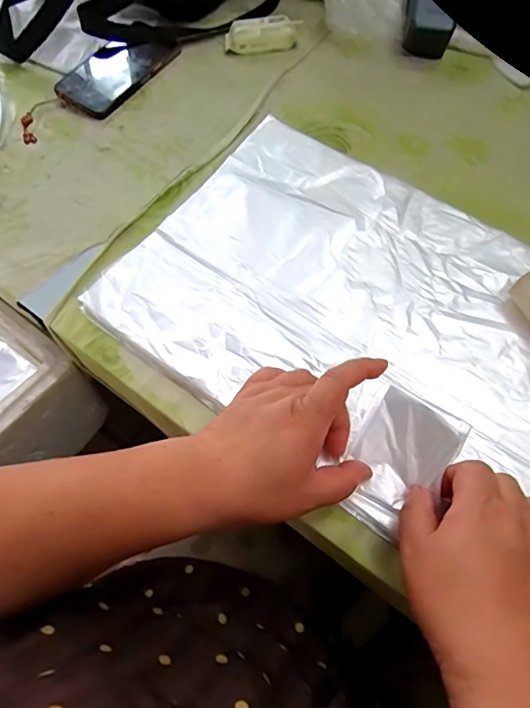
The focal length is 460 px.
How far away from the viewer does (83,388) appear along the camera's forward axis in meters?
0.525

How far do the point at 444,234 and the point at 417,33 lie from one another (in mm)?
289

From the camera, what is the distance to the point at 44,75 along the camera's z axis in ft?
1.976

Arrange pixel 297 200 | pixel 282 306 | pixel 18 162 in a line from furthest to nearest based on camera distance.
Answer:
pixel 18 162, pixel 297 200, pixel 282 306

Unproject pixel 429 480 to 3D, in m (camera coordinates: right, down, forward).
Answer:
(0.120, 0.092, 0.334)

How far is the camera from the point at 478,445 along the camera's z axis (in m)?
0.356

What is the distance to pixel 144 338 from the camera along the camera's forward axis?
410mm

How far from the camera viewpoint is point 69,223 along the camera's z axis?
1.584 ft

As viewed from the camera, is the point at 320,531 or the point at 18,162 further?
the point at 18,162

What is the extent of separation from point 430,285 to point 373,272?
0.174ft

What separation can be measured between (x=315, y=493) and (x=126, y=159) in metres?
0.436

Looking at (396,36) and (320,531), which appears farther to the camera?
(396,36)

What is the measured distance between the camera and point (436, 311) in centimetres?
41.3

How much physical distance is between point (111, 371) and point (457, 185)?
40.0cm

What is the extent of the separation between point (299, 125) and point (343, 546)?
453 mm

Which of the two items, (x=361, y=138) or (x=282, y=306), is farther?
(x=361, y=138)

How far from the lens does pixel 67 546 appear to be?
268mm

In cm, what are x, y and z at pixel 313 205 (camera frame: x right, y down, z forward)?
(5.0, -15.2, 47.4)

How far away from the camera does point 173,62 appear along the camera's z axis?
1.971ft

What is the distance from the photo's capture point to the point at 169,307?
42.5cm

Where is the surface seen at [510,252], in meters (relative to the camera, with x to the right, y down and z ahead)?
(0.233, -0.097, 0.436)

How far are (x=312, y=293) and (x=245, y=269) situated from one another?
0.071m

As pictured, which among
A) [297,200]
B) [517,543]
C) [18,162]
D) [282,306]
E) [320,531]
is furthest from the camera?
[18,162]
